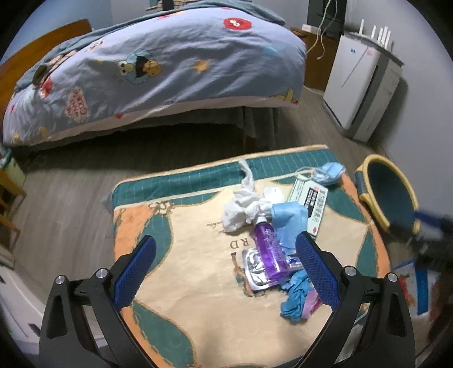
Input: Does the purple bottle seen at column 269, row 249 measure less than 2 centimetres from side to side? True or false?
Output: false
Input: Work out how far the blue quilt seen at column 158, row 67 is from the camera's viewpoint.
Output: Its depth is about 38.5 centimetres.
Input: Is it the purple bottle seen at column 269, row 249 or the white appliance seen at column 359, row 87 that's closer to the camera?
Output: The purple bottle is nearer.
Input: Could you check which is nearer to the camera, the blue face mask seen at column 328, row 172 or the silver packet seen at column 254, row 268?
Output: Pretty sure it's the silver packet.
